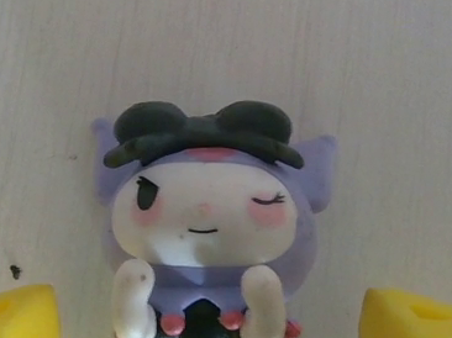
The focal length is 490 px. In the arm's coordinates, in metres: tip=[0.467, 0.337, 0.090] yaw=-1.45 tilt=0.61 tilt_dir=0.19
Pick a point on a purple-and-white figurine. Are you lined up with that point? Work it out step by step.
Purple-and-white figurine: pixel (204, 228)
Where the gripper would land, going straight down: (209, 308)
Offset right in the image ≈ 0.001 m
Offset up in the image ≈ 0.016 m
Image right, in the arm's axes = (cos(yaw), sin(yaw)) = (cos(-1.45), sin(-1.45)) = (0.121, -0.993)
Image up, in the arm's axes = (-sin(yaw), cos(yaw)) = (0.993, 0.121)
Move = offset right × image right + offset up × image up = 0.001 × (0.121, -0.993) + 0.016 × (0.993, 0.121) = (0.016, 0.001) m
Target = tip + move = (0.467, 0.337) + (0.016, 0.001) = (0.483, 0.338) m
Length of the move = √(0.016² + 0.001²) = 0.016 m
Lined up (within 0.02 m)? 0.016 < 0.02, so yes
